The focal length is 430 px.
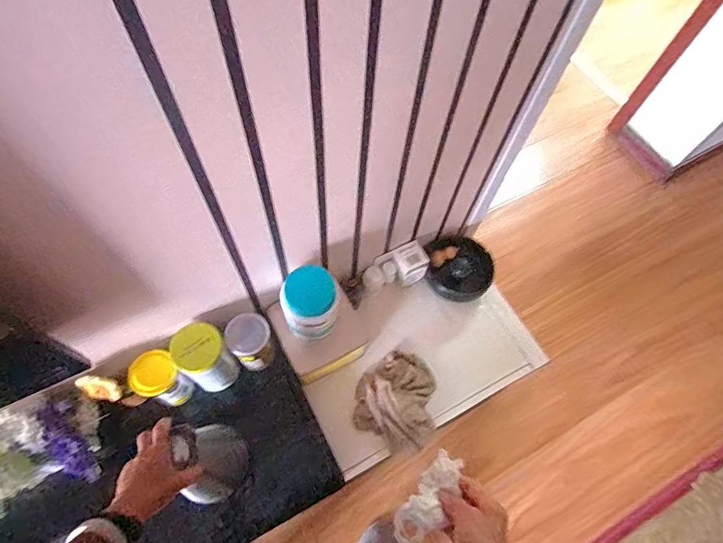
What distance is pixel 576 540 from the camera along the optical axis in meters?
1.255

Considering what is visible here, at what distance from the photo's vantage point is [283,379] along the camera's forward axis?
983mm

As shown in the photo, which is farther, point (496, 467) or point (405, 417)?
point (496, 467)

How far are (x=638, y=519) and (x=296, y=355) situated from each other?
113.2cm

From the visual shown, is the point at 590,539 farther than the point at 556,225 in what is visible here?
No

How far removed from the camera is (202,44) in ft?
1.587

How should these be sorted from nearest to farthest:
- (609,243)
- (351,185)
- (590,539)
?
1. (351,185)
2. (590,539)
3. (609,243)

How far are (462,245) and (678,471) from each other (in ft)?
3.287

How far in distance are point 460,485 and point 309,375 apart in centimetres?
47.7

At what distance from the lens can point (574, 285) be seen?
1.642m

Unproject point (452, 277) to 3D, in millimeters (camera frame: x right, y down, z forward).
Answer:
(236, 16, 1137)

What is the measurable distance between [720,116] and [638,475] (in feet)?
4.223

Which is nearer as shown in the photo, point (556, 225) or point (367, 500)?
point (367, 500)

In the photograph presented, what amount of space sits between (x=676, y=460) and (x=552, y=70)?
1289 mm

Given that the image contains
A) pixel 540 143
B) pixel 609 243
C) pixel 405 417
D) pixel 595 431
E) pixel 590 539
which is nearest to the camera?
pixel 405 417

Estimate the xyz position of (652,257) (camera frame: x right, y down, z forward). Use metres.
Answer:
(1.127, -0.056, 1.717)

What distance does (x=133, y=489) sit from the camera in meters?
0.587

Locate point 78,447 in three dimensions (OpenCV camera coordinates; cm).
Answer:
(-51.8, 32.2, 78.1)

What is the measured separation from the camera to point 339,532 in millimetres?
1236

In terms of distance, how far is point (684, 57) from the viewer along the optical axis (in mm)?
1624

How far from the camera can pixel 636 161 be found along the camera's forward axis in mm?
1907

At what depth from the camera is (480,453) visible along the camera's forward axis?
4.518 feet

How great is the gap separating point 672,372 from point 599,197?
28.79 inches
